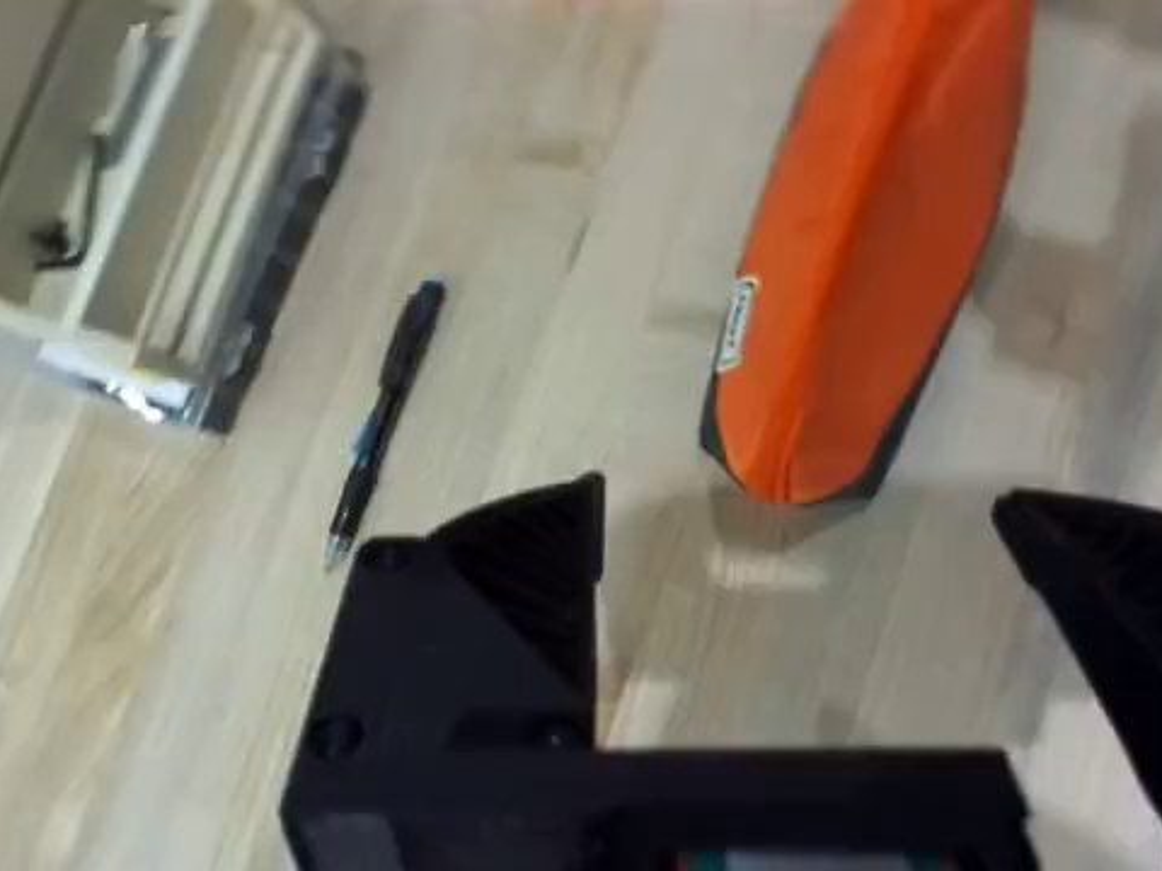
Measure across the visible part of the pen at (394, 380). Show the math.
Actual span ≈ 14.2 cm
Edge pixels: (327, 562), (433, 279)
Apparent span = √((433 − 327)² + (562 − 279)²) = 302 px
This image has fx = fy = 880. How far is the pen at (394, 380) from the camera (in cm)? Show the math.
Depth = focal length × actual span ÷ apparent span = 880 × 14.2 ÷ 302 = 41.4 cm
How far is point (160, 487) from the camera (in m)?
0.444
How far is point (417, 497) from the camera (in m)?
0.412
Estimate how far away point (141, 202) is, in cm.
38.6
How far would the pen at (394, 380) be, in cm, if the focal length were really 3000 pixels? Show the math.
Depth = focal length × actual span ÷ apparent span = 3000 × 14.2 ÷ 302 = 141.1 cm
